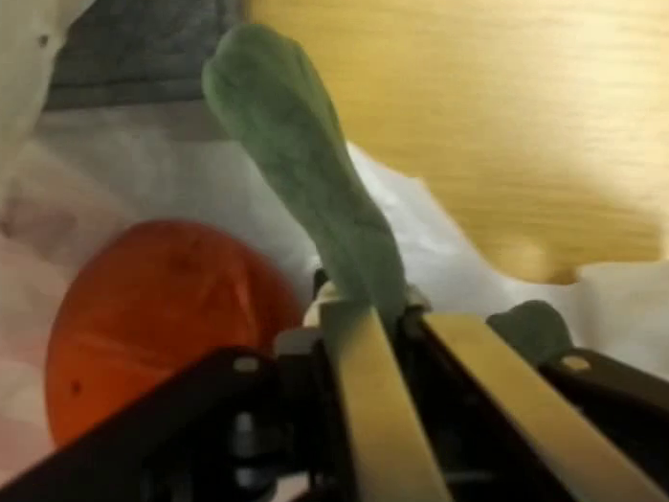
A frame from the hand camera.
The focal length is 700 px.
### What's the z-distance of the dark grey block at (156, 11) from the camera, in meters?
~0.194 meters.

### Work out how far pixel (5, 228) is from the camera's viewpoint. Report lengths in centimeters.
~22.7 centimeters.

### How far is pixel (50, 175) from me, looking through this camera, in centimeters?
~22.2 centimeters.

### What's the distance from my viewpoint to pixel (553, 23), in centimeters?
~22.7 centimeters.

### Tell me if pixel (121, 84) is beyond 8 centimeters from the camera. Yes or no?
Yes.

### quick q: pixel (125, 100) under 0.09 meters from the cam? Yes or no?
No.

